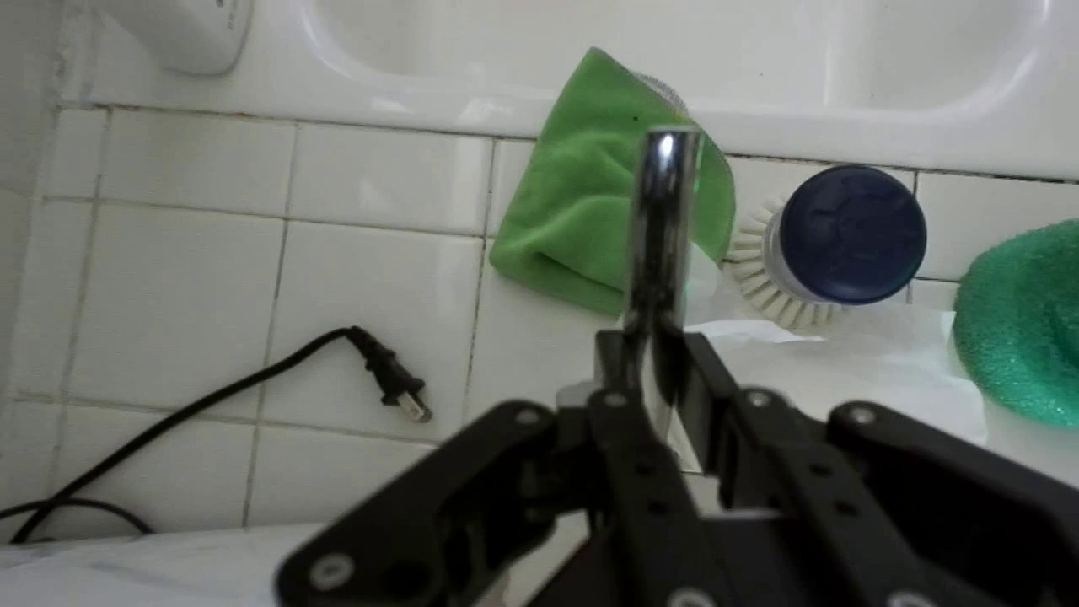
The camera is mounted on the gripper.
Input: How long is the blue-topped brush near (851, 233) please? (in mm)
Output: 91 millimetres
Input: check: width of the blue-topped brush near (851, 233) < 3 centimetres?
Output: Nope
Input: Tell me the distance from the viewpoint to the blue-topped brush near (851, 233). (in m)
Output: 0.251 metres
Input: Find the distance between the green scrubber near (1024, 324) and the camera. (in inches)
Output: 11.0 inches
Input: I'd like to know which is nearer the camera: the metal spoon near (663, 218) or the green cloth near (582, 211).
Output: The metal spoon
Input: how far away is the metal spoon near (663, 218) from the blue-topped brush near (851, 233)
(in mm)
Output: 124 millimetres
